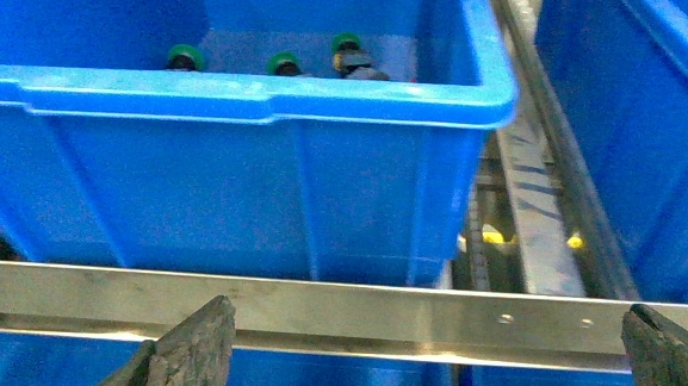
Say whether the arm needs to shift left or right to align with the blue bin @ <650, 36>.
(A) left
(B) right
(B)
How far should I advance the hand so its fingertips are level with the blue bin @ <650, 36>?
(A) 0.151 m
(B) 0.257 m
(B)
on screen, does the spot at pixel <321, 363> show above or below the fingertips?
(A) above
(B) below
(B)
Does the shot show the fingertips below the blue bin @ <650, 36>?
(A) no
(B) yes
(B)
